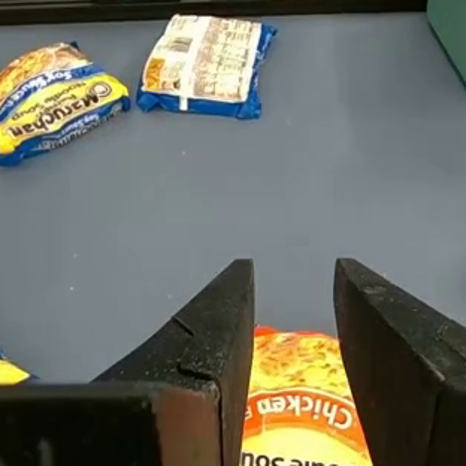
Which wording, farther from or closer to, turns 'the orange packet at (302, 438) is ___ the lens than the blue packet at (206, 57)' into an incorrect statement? farther from
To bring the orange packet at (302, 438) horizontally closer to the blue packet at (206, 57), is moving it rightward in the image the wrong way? yes
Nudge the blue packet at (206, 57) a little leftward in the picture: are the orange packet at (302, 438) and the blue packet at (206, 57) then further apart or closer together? further apart
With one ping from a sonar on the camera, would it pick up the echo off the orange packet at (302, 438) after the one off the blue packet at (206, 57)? no
